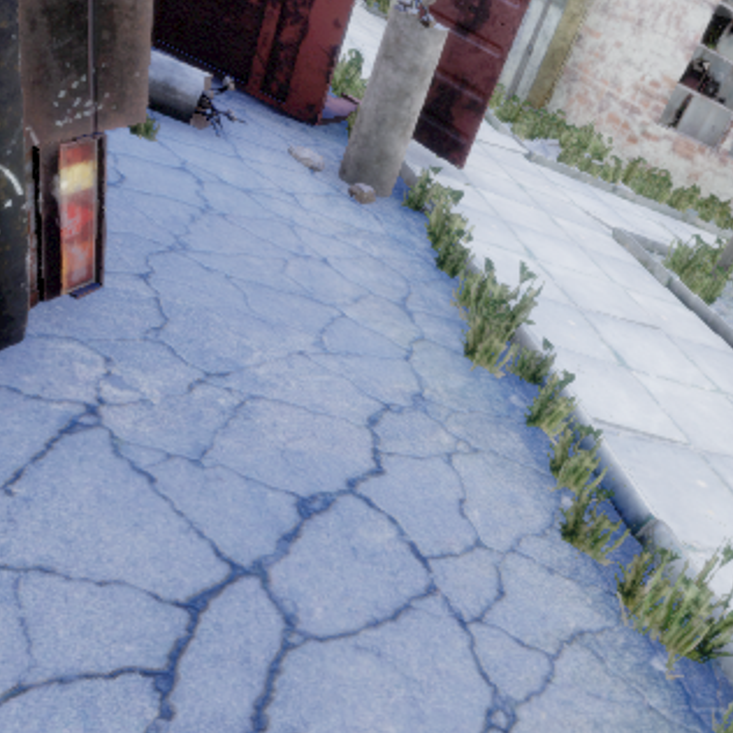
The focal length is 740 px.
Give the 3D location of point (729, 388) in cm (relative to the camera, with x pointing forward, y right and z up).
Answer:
(585, 305, -18)

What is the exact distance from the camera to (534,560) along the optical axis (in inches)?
117

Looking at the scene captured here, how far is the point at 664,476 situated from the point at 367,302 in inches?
81.8

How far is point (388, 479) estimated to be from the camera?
3.15 metres

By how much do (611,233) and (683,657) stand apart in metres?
7.63

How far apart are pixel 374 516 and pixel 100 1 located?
2.00 m

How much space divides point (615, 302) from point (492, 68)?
316 cm

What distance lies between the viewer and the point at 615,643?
2.67 meters

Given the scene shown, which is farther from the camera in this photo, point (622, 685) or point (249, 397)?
point (249, 397)

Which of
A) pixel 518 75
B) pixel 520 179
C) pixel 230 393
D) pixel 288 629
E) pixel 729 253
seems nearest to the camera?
pixel 288 629

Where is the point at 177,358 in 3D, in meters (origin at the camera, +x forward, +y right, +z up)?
(3.43, -0.80, 0.02)

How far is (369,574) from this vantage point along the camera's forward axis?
2606 millimetres

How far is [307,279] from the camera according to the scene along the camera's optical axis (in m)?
4.68

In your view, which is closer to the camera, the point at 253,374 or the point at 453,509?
the point at 453,509

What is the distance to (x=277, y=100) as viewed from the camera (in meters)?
7.96

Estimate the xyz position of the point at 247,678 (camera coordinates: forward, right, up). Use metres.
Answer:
(2.09, -0.33, -0.89)

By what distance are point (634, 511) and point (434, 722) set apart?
1.72m

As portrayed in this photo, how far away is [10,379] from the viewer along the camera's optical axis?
2.94 meters

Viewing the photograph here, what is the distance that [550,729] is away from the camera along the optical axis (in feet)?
7.29

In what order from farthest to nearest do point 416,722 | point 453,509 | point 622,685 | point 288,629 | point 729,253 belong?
1. point 729,253
2. point 453,509
3. point 622,685
4. point 288,629
5. point 416,722

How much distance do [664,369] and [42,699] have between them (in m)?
4.97

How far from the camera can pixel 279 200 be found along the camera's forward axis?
18.9ft
